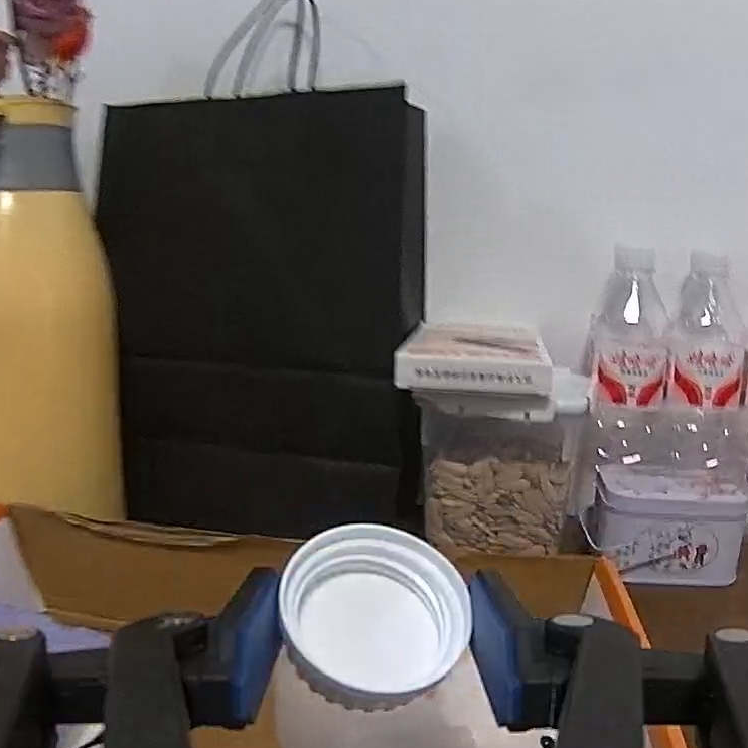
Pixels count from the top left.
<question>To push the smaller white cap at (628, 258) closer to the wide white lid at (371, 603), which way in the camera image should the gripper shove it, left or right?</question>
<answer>Left</answer>
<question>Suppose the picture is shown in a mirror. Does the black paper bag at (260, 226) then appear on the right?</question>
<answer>Yes</answer>
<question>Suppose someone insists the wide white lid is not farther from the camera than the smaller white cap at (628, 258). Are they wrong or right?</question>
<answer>Right</answer>
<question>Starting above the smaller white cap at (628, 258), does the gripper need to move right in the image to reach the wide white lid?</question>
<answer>No</answer>
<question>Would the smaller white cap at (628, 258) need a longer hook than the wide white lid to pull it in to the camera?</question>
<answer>Yes</answer>
